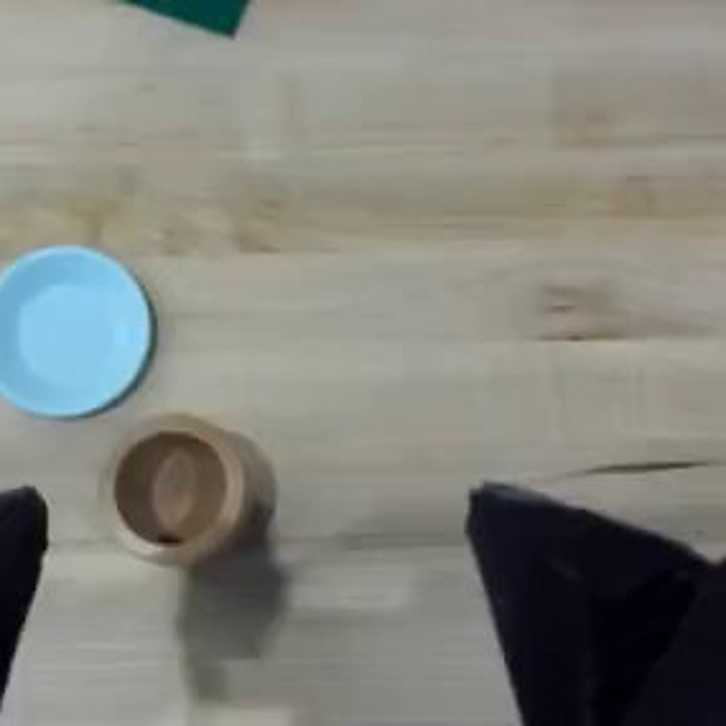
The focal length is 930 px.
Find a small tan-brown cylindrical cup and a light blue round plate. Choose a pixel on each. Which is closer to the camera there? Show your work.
Small tan-brown cylindrical cup: at (184, 480), depth ≈ 38.5 cm
Light blue round plate: at (67, 317), depth ≈ 42.7 cm
Comparison: 38.5 < 42.7
Closer to the camera: small tan-brown cylindrical cup
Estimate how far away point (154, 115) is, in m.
0.444
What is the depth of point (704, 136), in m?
0.430
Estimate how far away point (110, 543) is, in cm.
41.5
